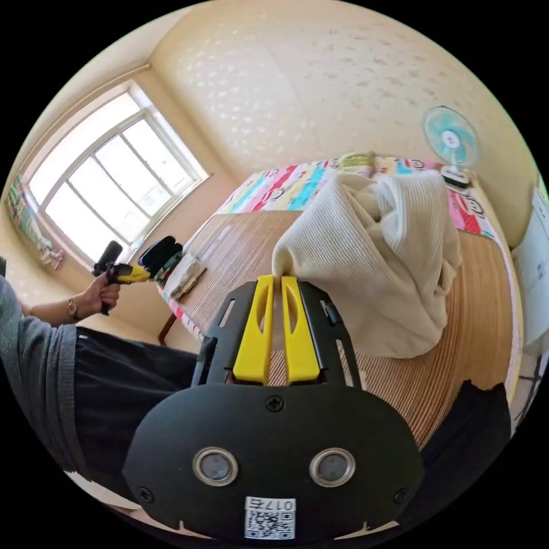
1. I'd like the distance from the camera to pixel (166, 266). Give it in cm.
104
